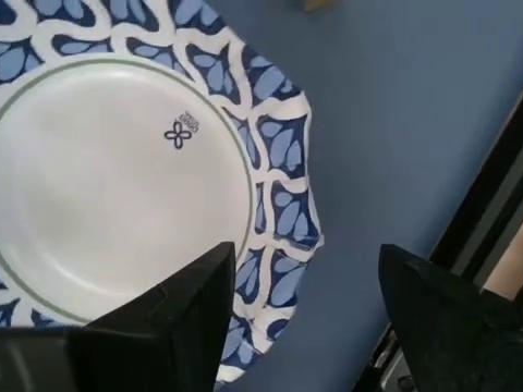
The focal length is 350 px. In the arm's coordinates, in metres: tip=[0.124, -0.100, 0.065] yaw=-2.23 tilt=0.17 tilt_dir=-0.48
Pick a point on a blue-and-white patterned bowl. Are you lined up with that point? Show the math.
Blue-and-white patterned bowl: pixel (0, 43)
Spot straight below the gripper: (302, 230)
Error right in the picture ≈ -0.122 m
Error up in the picture ≈ 0.072 m
Picture right, in the arm's axes = (cos(yaw), sin(yaw)) = (cos(-2.23), sin(-2.23)) = (-0.612, -0.790)
Picture up, in the arm's axes = (-sin(yaw), cos(yaw)) = (0.790, -0.612)
Move = error right × picture right + error up × picture up = -0.122 × (-0.612, -0.790) + 0.072 × (0.790, -0.612) = (0.132, 0.052) m
Goal = tip + move = (0.124, -0.100) + (0.132, 0.052) = (0.256, -0.048) m
Distance to move = √(0.132² + 0.052²) = 0.142 m
Lined up (within 0.02 m)? 0.142 ≥ 0.02, so no
